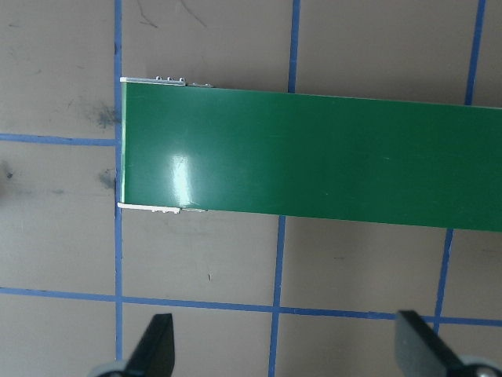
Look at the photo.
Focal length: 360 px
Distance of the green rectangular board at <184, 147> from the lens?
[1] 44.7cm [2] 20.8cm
[1] 44.7cm
